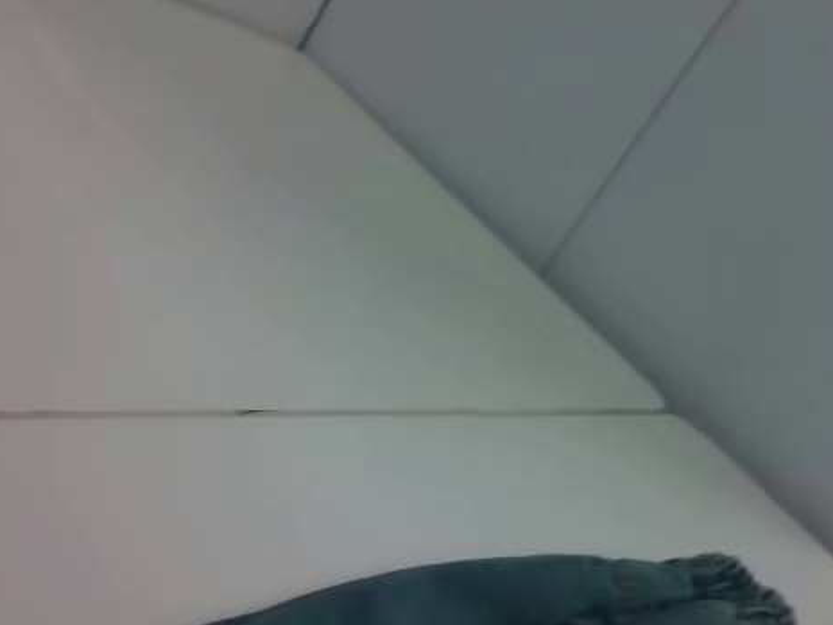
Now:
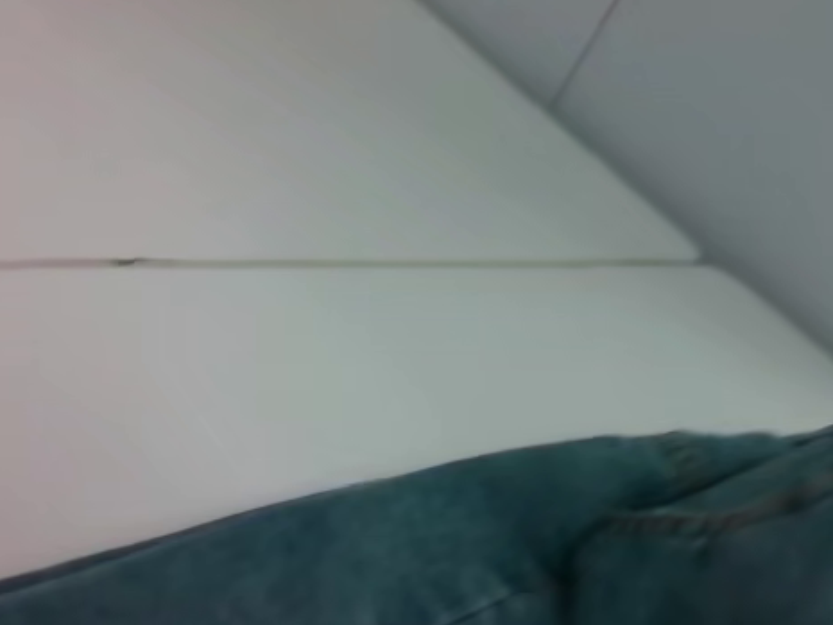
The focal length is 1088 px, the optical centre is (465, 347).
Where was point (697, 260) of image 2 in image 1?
[662, 409]
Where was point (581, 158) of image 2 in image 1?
[566, 317]
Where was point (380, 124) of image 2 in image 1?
[405, 289]
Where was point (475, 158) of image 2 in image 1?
[480, 318]
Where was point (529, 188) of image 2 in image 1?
[523, 345]
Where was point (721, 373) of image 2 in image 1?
[674, 508]
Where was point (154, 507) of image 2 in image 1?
[260, 590]
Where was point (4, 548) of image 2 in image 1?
[171, 611]
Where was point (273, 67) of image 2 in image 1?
[322, 241]
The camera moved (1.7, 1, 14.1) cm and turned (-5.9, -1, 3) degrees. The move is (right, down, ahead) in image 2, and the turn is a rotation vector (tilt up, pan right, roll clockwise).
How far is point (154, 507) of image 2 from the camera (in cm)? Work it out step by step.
In image 1: (260, 590)
Lens distortion: small
Without the rotation = (260, 590) rotated by (5.9, 1, -3) degrees = (293, 484)
Parallax in x = 293 - 154 = 139 px
Pixels from centre = 293 - 465 = -172 px
Depth = (focal length · move right - pixels from centre · move ahead) / parallax = (1088 · 1.7 - (-172) · 14.1) / 139 = (1849.6 - (-2425.2)) / 139 = 4274.8 / 139 = 30.8 cm
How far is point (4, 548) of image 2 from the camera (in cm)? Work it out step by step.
In image 1: (171, 611)
Lens distortion: small
Without the rotation = (171, 611) rotated by (5.9, 1, -3) degrees = (208, 508)
Parallax in x = 208 - 4 = 204 px
Pixels from centre = 208 - 465 = -257 px
Depth = (focal length · move right - pixels from centre · move ahead) / parallax = (1088 · 1.7 - (-257) · 14.1) / 204 = (1849.6 - (-3623.7)) / 204 = 5473.3 / 204 = 26.8 cm
